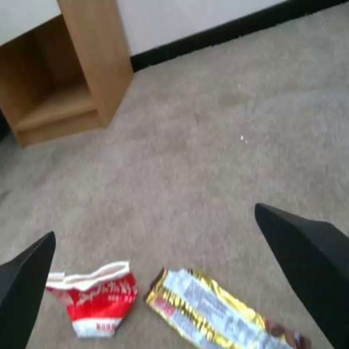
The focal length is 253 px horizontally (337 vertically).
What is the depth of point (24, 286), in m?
0.098
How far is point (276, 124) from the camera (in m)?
0.512
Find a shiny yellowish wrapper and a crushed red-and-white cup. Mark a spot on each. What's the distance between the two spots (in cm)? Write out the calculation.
Shiny yellowish wrapper: pixel (221, 319), depth ≈ 31.8 cm
Crushed red-and-white cup: pixel (97, 295), depth ≈ 37.8 cm
Gap across the image ≈ 16.6 cm
Depth gap = 37.8 − 31.8 = 6.0 cm
Straight-line distance = √(gap across the image² + depth gap²) = √(16.6² + 6.0²) = 17.7 cm
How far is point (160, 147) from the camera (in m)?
0.612
